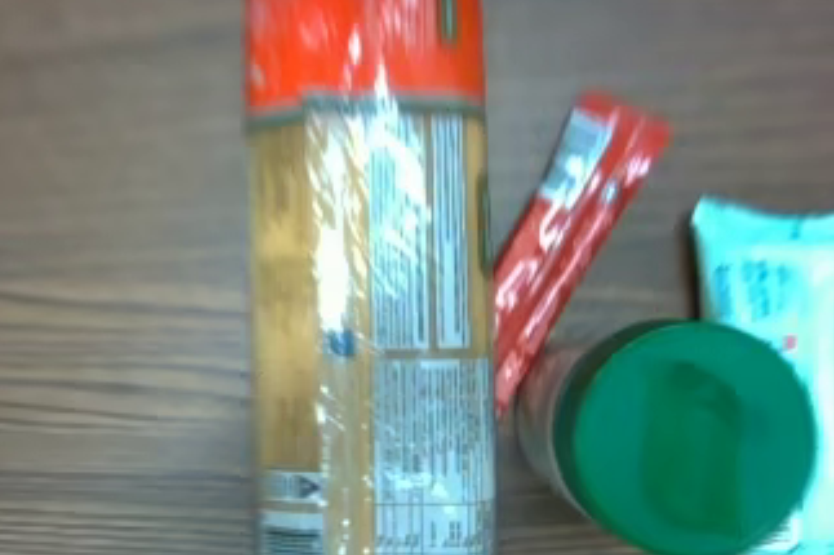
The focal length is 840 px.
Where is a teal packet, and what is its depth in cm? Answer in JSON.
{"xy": [819, 282], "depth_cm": 27.4}
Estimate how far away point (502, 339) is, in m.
0.296
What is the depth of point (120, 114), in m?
0.312
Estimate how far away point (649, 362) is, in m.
0.224
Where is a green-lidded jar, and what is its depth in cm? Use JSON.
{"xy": [664, 411], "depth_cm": 22.4}
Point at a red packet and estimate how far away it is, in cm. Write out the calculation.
Position in the image: (613, 143)
Endpoints: (514, 228), (584, 270)
Apparent size = √((584 − 514)² + (270 − 228)²) = 82 px
Actual size ≈ 2.9 cm
Distance from the camera = focal length × actual size ÷ apparent size = 840 × 2.9 ÷ 82 = 29.7 cm
